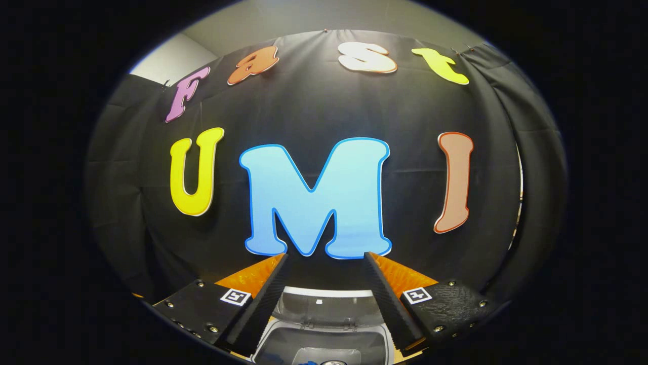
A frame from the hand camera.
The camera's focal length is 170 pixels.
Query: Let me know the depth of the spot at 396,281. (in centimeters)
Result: 9 cm
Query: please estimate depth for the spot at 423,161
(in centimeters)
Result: 30 cm
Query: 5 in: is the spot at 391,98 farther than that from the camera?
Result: yes
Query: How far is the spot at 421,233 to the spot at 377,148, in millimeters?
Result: 245 mm
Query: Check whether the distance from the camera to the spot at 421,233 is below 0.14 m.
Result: no
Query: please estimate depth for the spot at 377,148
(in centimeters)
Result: 30 cm
